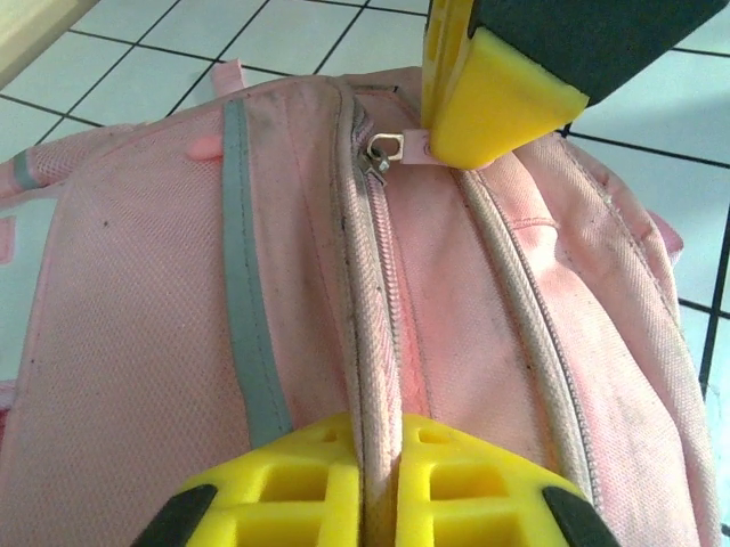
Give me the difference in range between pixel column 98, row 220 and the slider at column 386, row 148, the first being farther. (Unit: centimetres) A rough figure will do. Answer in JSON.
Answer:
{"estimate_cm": 4}
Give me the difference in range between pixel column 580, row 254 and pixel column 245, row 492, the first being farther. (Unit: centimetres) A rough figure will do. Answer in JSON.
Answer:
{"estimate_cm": 8}
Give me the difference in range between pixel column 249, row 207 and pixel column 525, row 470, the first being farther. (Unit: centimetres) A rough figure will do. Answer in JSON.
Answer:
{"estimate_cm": 8}
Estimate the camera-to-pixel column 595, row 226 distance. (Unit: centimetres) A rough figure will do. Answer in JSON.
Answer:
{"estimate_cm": 15}
